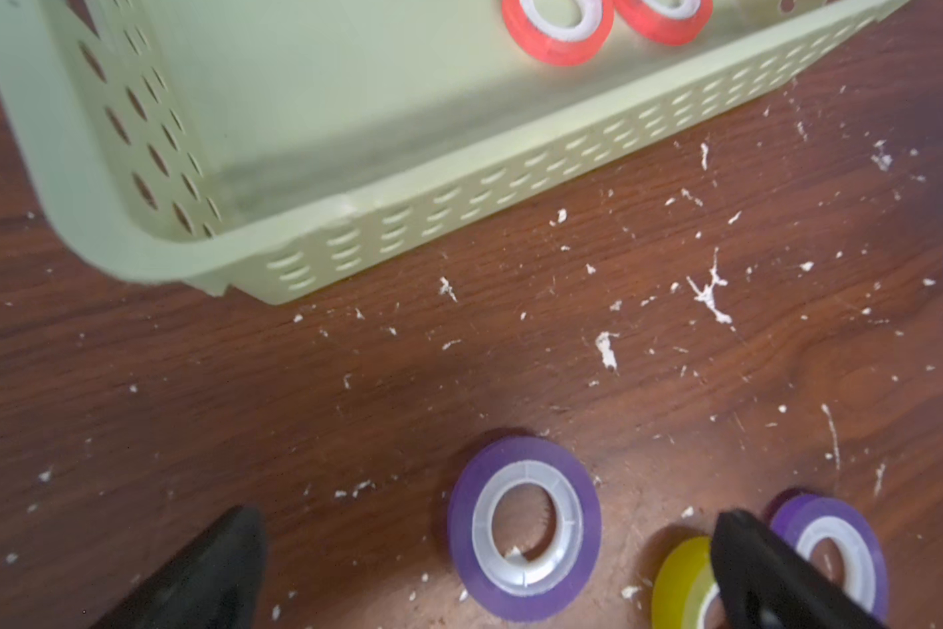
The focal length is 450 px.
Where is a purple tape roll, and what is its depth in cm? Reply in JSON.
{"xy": [522, 589], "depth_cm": 15.1}
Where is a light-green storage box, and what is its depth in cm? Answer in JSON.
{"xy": [301, 107], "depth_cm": 17.2}
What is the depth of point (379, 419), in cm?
15.5
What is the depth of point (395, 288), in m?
0.167
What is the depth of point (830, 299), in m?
0.222
